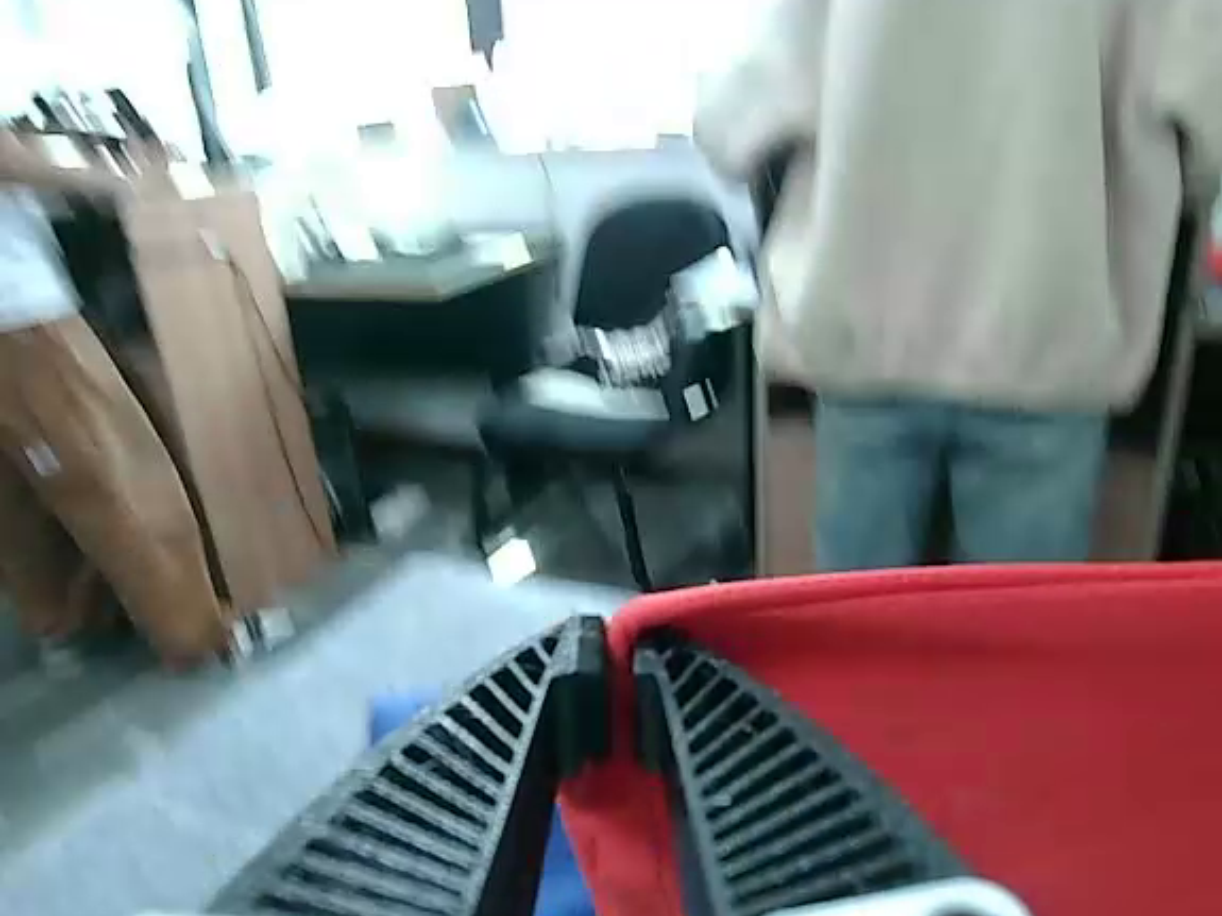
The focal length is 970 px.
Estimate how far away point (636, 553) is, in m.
2.217
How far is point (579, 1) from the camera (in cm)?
239.6
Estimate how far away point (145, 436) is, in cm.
195.0
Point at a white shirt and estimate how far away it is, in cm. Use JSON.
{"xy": [35, 283], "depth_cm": 174.1}
